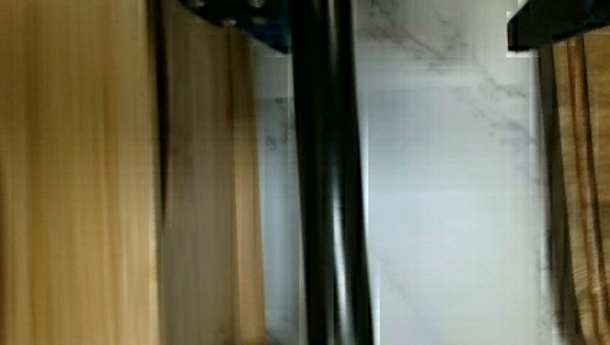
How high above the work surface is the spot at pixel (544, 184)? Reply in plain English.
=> Its height is 0.0cm.
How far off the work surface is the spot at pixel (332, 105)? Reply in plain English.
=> It's 9.0cm up.
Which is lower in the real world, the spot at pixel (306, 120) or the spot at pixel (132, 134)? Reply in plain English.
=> The spot at pixel (306, 120) is lower.
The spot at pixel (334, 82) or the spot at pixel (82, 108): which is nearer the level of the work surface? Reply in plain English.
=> It's the spot at pixel (334, 82).
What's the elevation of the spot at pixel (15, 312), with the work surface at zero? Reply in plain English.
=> Its height is 13.1cm.
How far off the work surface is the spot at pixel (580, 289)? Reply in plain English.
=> Its height is 1.6cm.
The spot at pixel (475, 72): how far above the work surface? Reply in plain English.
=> Its height is 0.0cm.
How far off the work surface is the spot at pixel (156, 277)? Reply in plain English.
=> It's 13.0cm up.
